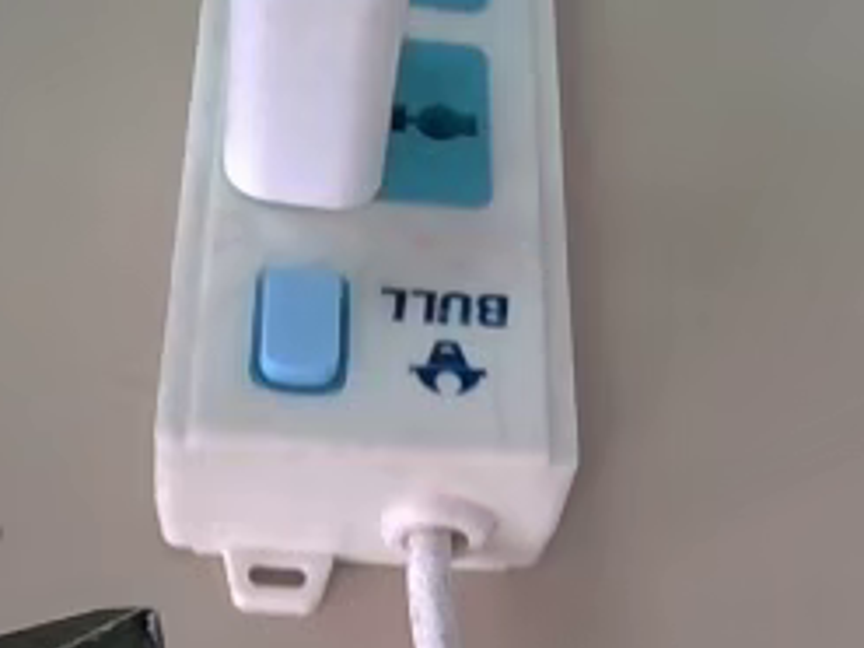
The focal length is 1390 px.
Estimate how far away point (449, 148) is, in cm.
20.5
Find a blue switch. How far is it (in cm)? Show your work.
Pixel: (299, 327)
Opposite edges: (253, 328), (344, 332)
Size in pixels = sqrt((344 - 253)**2 + (332 - 328)**2) = 91 px
Actual size ~ 1.2 cm
Depth = focal length * actual size / size in pixels = 1390 * 1.2 / 91 = 18.3 cm
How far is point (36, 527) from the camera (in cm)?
21.3
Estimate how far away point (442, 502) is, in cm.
18.8
